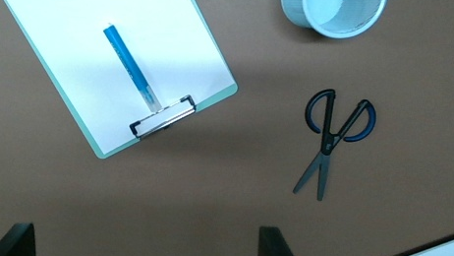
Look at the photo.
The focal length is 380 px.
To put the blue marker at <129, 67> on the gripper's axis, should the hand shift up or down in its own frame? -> It's up.
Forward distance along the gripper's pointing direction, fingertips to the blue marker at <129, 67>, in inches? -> It's 13.7 inches.
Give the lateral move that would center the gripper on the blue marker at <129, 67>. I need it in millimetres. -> Should be 47 millimetres left.
